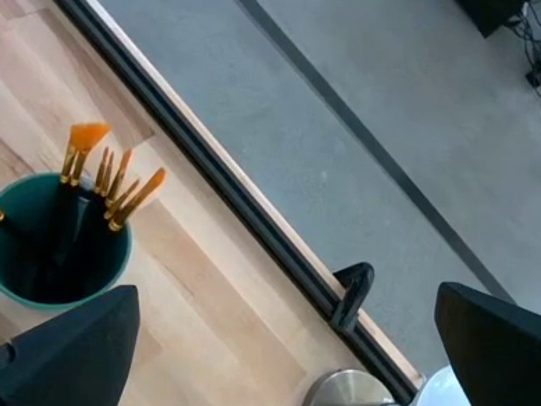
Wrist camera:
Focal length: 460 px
Say which of the round metal stand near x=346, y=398 and the green cup is closer to the gripper's fingertips. green cup
How far would the fingers have to move in a straight line to touch the black frame rail near x=337, y=309, in meters? 0.36
